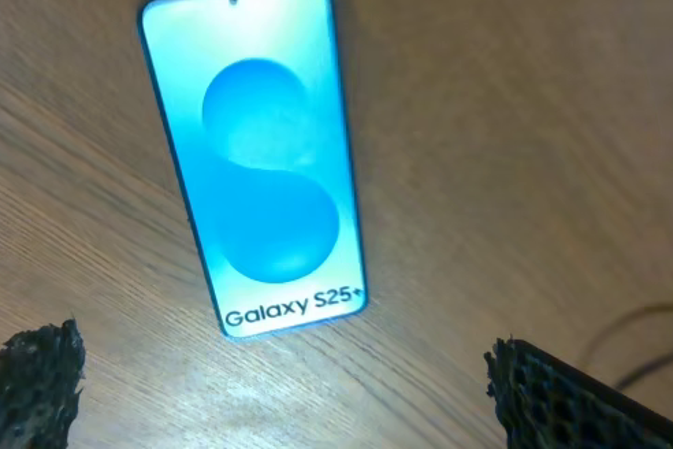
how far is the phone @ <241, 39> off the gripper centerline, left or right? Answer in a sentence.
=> The left/right gap between the gripper fingers and the phone @ <241, 39> measures 2.0 centimetres to the left.
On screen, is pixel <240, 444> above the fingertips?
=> No.
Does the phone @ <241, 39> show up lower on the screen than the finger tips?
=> No.
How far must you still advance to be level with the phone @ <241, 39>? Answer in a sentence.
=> The gripper's remaining advance to be level with the phone @ <241, 39> is 11.2 centimetres.
